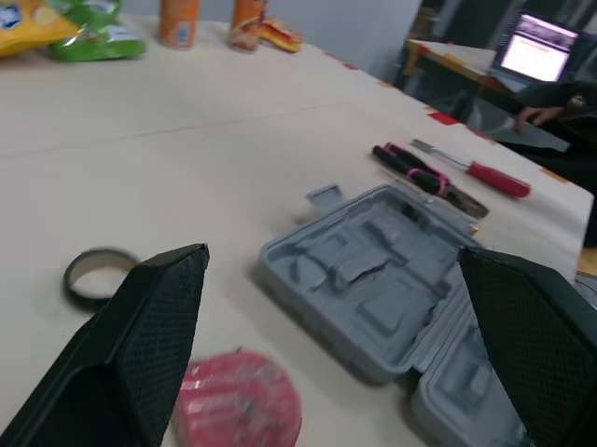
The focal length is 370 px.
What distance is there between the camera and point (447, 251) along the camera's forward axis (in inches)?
12.73

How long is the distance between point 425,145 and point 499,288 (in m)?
0.482

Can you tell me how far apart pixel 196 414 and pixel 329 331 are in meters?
0.087

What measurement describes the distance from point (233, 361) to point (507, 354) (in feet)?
0.427

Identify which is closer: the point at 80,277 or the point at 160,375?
the point at 160,375

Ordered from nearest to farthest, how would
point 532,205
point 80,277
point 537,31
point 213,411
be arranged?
point 213,411 → point 80,277 → point 532,205 → point 537,31

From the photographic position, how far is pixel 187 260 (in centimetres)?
8.7

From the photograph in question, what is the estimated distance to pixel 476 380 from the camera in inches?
8.64

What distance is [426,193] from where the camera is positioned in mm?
416

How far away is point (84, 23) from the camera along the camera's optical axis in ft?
1.436

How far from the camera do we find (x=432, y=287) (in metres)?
0.276

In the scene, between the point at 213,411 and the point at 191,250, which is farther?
the point at 213,411

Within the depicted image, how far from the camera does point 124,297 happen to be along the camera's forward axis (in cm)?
6.8

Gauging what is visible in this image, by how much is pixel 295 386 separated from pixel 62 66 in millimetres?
426

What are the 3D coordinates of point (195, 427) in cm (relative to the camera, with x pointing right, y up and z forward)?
(-4.5, -8.4, 15.1)

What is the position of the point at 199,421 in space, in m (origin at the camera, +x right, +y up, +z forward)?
(-0.044, -0.082, 0.153)

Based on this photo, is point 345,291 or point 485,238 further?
point 485,238

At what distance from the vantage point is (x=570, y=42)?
111.7cm

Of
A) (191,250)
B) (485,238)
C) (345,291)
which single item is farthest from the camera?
(485,238)

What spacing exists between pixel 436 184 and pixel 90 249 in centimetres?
35.1

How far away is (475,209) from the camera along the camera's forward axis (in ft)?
1.345

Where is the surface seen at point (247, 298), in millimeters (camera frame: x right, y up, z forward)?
(-33, -43, 220)

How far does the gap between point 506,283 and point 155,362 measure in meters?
0.074
